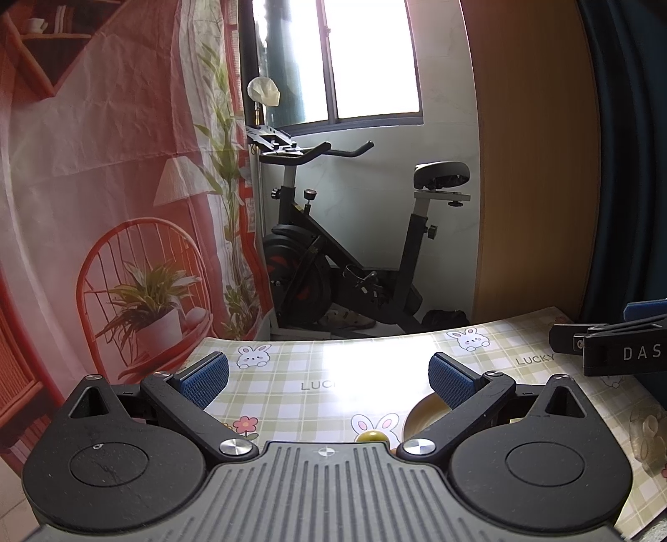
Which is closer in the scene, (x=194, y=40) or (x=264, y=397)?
(x=264, y=397)

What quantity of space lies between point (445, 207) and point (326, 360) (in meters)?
1.03

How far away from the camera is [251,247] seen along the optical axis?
50.83 inches

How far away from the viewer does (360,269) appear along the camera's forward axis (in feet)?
3.84

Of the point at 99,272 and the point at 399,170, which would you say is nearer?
the point at 99,272

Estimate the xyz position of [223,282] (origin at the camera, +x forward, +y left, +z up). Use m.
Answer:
(1.018, 0.351, -0.002)

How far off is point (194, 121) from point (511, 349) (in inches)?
40.70

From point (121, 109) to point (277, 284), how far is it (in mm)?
1078

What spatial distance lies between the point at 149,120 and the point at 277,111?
1149mm

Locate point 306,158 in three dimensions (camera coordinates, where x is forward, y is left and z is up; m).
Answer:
(0.984, 0.071, 0.414)

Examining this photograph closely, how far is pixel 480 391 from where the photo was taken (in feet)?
0.28

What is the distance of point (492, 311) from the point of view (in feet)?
2.49

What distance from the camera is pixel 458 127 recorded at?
1136 millimetres

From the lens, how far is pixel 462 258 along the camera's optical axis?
1.40 metres

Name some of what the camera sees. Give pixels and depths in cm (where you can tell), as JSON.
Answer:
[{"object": "checked tablecloth", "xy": [291, 384], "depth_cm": 55.0}, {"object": "small yellow-green fruit", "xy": [372, 437]}, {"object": "red printed curtain", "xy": [104, 208], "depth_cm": 54.4}, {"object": "beige plate", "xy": [420, 414], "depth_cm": 42.5}]

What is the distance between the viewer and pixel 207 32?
2.607 feet

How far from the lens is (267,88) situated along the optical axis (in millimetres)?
1478

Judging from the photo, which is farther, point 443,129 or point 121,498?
point 443,129
